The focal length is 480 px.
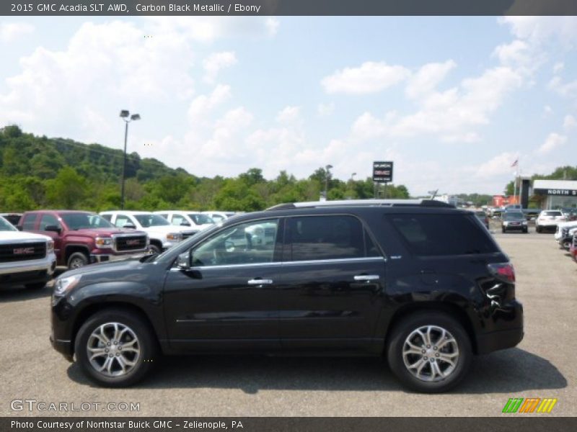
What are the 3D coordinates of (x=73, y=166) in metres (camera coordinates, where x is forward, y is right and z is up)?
(62.34, -27.66, 6.37)

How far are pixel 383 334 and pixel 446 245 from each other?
3.67ft

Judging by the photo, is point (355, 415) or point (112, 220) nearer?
point (355, 415)

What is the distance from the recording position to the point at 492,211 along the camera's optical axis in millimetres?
77312

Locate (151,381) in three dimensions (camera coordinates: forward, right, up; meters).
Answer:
(4.94, -1.40, -1.70)

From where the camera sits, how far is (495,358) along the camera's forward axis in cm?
568

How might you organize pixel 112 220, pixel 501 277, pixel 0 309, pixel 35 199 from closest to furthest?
pixel 501 277 < pixel 0 309 < pixel 112 220 < pixel 35 199

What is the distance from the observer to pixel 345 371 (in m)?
5.23

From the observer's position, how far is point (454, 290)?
4727mm

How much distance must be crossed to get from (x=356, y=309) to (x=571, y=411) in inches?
80.0

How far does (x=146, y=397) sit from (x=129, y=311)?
878mm

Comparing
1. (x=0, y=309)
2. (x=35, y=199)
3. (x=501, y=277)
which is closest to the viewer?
(x=501, y=277)

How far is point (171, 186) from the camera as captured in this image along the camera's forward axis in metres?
66.8

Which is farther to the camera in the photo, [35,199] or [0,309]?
[35,199]

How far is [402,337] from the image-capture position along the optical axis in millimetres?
4691

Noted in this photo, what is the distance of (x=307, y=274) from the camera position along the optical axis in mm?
4773

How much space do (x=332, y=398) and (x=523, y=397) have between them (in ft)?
5.88

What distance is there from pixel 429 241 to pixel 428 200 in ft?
1.86

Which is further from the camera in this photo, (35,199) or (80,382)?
(35,199)

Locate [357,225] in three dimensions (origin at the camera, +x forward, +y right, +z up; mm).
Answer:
(4980, 709, -100)

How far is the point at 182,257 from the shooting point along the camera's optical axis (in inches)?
192

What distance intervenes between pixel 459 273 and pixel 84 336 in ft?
12.4

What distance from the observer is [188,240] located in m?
5.08
